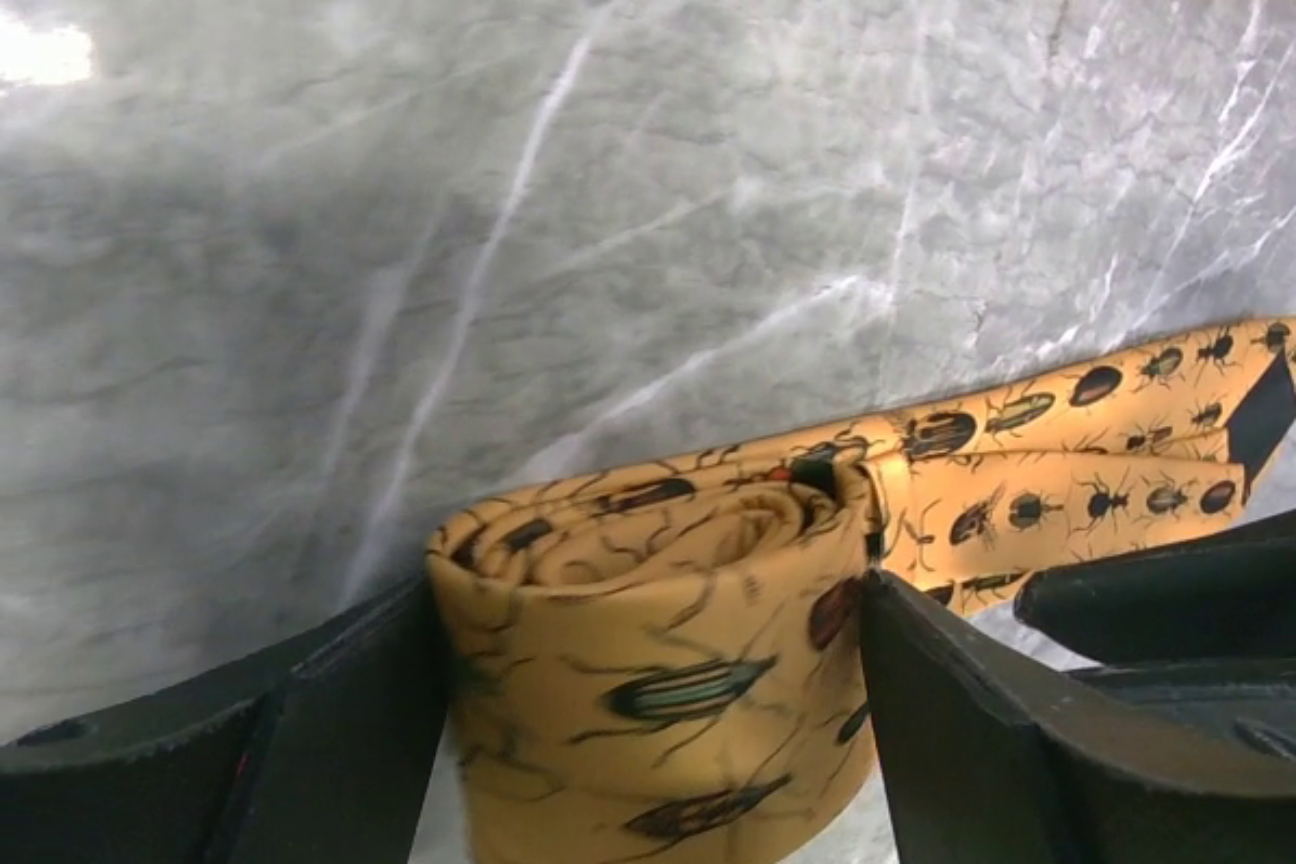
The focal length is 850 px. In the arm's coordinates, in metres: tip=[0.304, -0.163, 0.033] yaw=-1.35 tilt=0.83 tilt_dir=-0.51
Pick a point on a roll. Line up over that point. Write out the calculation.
Roll: at (651, 707)
Spot straight below the gripper: (657, 584)
Offset right in the image ≈ -0.018 m
Offset up in the image ≈ -0.005 m
Image right, in the arm's axes = (cos(yaw), sin(yaw)) = (cos(-1.35), sin(-1.35)) = (0.219, -0.976)
Image up, in the arm's axes = (-sin(yaw), cos(yaw)) = (0.976, 0.219)
Move = offset right × image right + offset up × image up = -0.018 × (0.219, -0.976) + (-0.005) × (0.976, 0.219) = (-0.009, 0.016) m
Goal = tip + move = (0.304, -0.163) + (-0.009, 0.016) = (0.295, -0.147) m
Distance to move = √((-0.009)² + 0.016²) = 0.018 m
Lined up before moving (within 0.02 m)? 0.018 < 0.02, so yes
